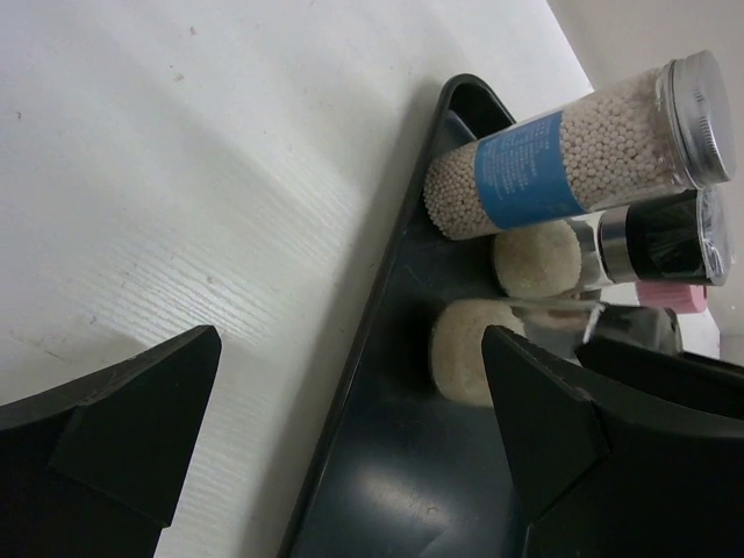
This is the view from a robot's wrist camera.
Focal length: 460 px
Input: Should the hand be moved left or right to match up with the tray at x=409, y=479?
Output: Right
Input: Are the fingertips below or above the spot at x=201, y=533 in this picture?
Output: Above
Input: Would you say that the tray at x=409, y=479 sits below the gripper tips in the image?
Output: Yes
